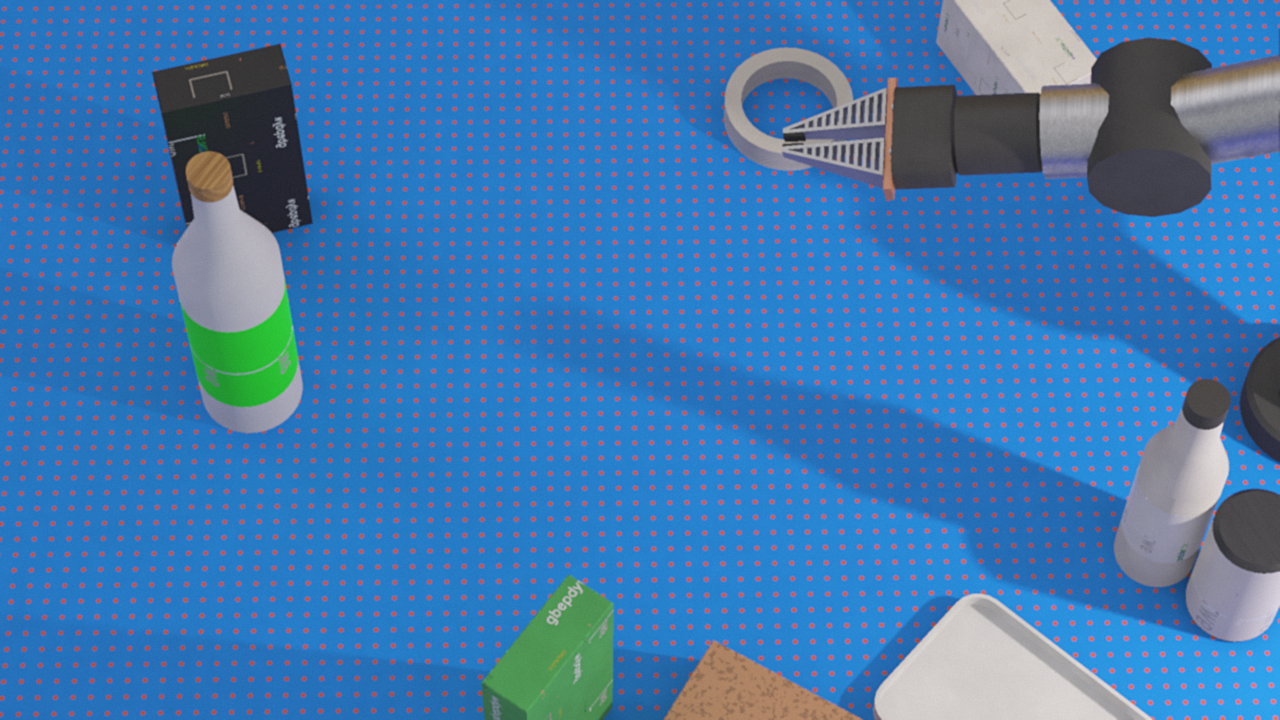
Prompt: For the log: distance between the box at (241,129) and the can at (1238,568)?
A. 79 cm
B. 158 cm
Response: A. 79 cm

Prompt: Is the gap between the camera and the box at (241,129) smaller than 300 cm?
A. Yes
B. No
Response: A. Yes

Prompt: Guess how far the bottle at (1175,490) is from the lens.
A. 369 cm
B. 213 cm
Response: B. 213 cm

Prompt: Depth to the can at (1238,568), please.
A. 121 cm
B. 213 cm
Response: B. 213 cm

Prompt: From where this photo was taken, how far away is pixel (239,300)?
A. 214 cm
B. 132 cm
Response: A. 214 cm

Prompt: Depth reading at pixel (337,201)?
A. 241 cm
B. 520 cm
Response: A. 241 cm

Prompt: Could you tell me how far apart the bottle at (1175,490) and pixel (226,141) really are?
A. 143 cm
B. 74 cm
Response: B. 74 cm

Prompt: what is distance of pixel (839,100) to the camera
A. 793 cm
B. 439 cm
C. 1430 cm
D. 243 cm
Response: D. 243 cm

